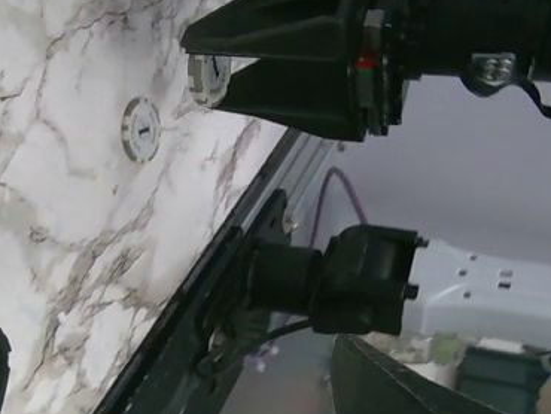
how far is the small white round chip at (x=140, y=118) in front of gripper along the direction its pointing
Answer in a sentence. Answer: Ignoring sideways offset, the small white round chip at (x=140, y=118) is ahead of the fingertips along the approach axis by 22.3 cm.
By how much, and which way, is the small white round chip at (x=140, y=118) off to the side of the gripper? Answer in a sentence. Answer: The horizontal offset in the image from the tool tip to the small white round chip at (x=140, y=118) is 2.6 cm to the left.
